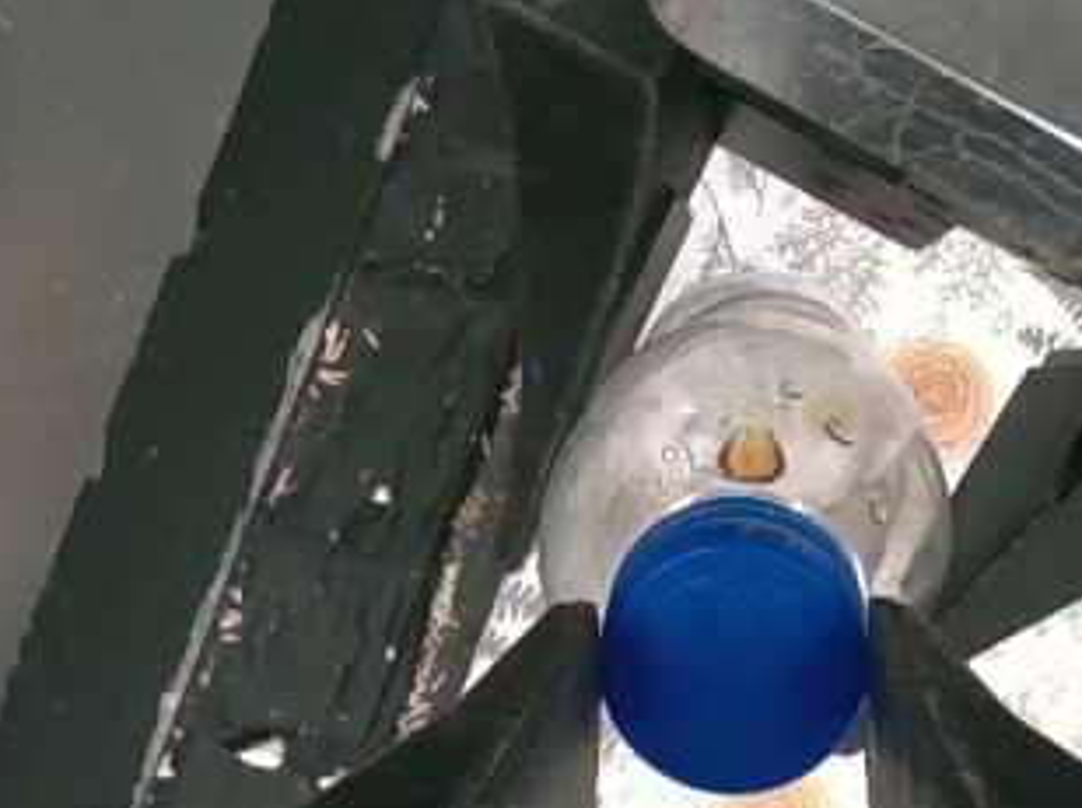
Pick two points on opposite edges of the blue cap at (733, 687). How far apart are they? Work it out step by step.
Real size ≈ 3.3 cm
Edge pixels: (733, 498), (733, 792)
Apparent size = 792 - 498 = 294 px
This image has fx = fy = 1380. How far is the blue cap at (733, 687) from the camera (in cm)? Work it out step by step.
Depth = focal length × real size / apparent size = 1380 × 3.3 / 294 = 15.5 cm
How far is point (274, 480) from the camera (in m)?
0.459
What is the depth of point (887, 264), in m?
0.470
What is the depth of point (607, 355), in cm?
19.6
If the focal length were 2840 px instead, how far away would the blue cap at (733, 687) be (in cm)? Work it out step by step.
Depth = focal length × real size / apparent size = 2840 × 3.3 / 294 = 31.9 cm
